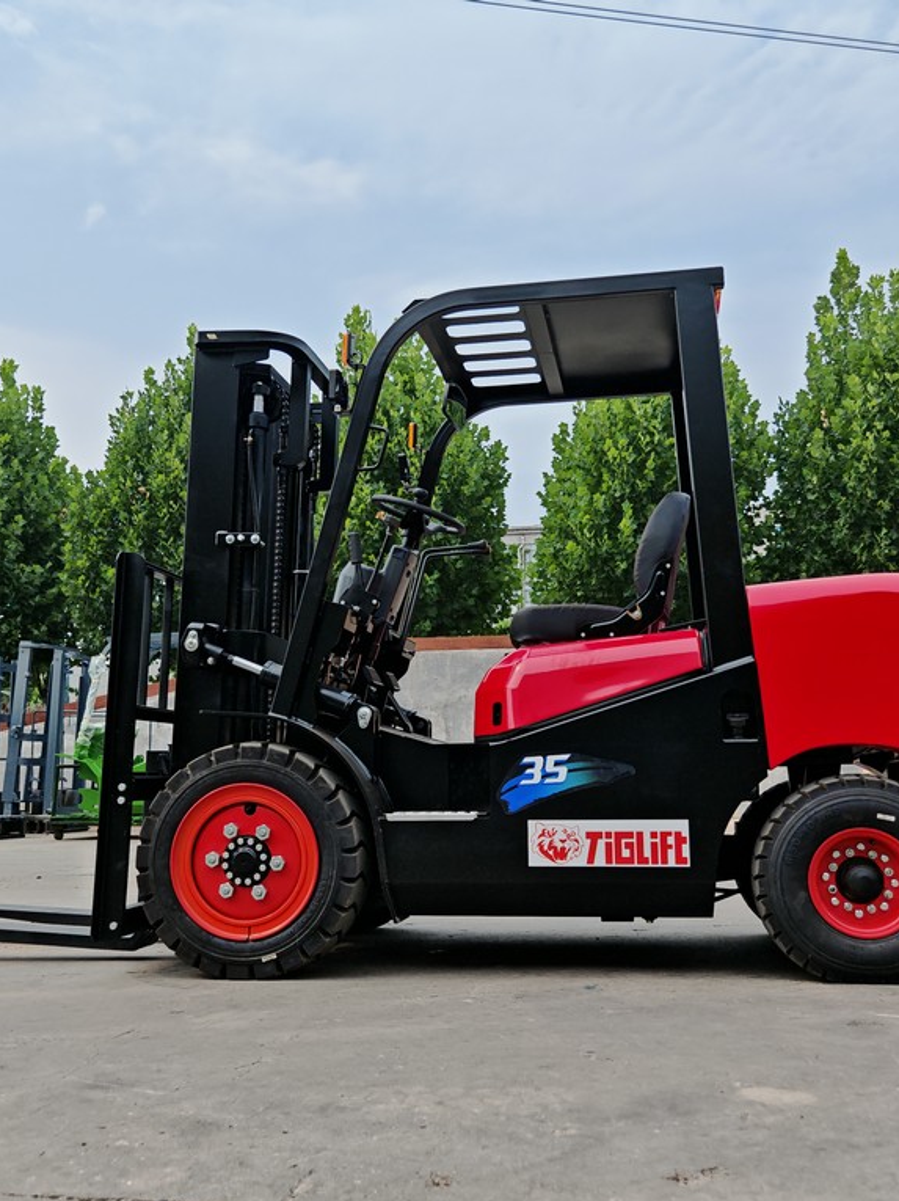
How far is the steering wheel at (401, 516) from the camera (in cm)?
406.3
